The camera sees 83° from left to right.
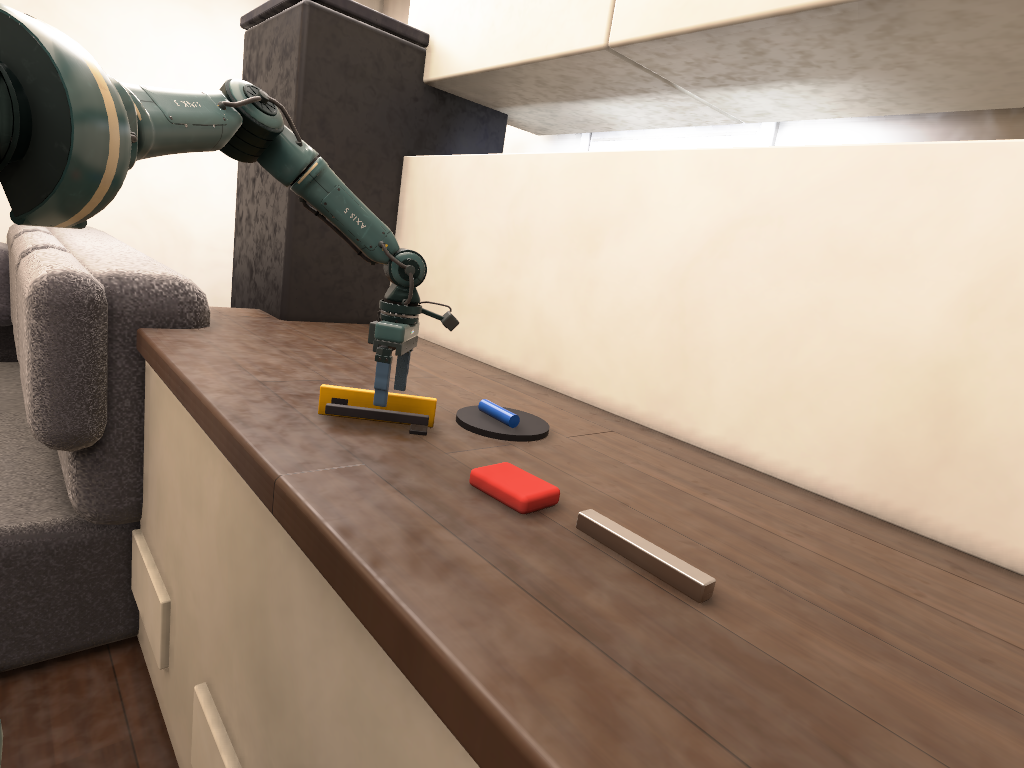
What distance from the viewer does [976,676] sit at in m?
0.557

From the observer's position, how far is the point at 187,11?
2883 millimetres

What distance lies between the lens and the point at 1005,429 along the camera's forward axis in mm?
812

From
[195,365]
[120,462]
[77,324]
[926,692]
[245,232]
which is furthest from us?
[245,232]

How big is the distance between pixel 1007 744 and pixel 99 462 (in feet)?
5.752

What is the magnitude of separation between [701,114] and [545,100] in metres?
0.499

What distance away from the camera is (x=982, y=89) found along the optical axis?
1.256 m

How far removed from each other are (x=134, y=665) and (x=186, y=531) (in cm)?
70.6

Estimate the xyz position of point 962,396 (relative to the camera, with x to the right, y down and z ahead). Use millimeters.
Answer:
(657, 18, 847)

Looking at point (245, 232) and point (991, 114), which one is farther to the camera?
point (245, 232)

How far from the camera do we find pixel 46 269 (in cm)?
132.3

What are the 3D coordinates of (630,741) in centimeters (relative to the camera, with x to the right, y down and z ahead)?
(8.4, 25.5, 41.4)

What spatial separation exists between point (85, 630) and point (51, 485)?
41.9 cm

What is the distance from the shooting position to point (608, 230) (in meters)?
1.323

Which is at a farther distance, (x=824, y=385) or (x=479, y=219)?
(x=479, y=219)

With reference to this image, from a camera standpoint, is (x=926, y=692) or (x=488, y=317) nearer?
(x=926, y=692)

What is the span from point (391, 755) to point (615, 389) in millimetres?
899

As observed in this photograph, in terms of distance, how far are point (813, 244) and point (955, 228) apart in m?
0.197

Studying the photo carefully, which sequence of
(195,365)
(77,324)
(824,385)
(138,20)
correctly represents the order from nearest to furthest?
(824,385) → (195,365) → (77,324) → (138,20)

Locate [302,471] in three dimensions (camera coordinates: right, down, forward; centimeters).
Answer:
(-27.7, 11.6, 76.9)

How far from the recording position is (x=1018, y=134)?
53.43 inches

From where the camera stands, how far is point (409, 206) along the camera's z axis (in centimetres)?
194.6

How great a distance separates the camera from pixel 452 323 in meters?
0.972
